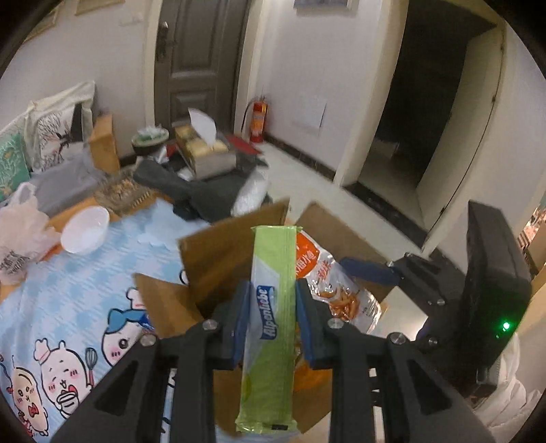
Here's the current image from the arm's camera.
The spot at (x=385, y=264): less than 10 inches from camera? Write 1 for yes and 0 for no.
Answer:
1
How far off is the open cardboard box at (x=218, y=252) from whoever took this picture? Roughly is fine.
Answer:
8 inches.
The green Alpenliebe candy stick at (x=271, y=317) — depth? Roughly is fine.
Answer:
4 inches.
